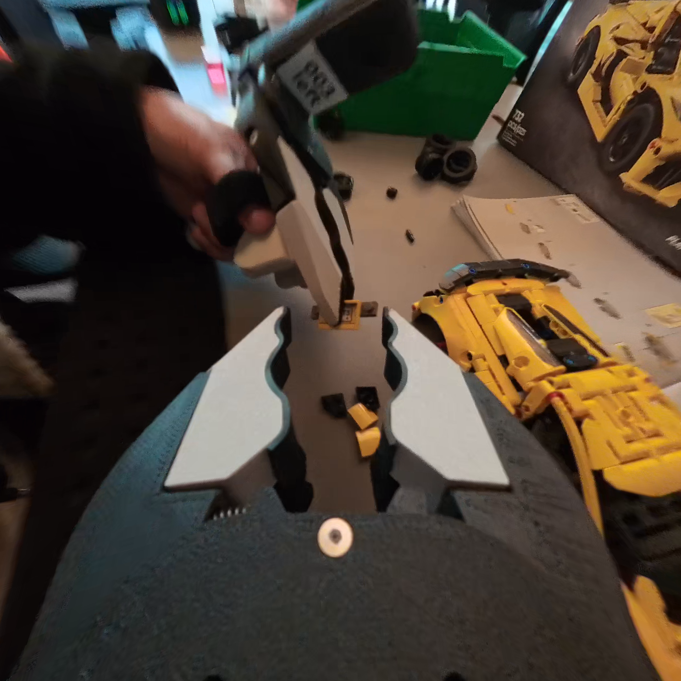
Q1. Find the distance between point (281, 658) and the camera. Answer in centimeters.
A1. Approximately 3.8 centimeters

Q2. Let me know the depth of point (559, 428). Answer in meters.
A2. Approximately 0.176 meters

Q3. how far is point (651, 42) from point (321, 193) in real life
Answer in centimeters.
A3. Approximately 42.5 centimeters

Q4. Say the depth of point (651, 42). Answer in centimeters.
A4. Approximately 30.3 centimeters

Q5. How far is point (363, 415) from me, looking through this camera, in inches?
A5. Approximately 7.7 inches

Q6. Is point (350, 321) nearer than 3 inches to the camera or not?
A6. No

